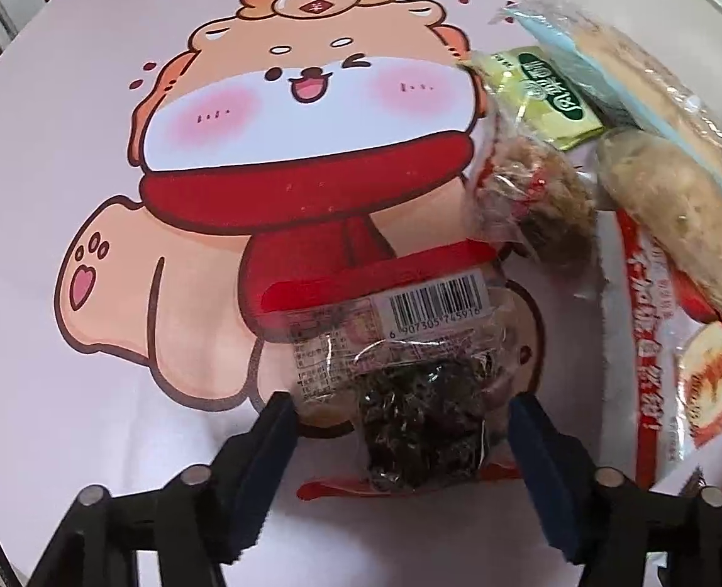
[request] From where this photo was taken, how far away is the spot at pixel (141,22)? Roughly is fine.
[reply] 0.18 metres
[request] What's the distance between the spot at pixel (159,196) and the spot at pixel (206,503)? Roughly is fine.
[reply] 0.12 metres
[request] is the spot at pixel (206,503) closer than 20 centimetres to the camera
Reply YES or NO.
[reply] YES
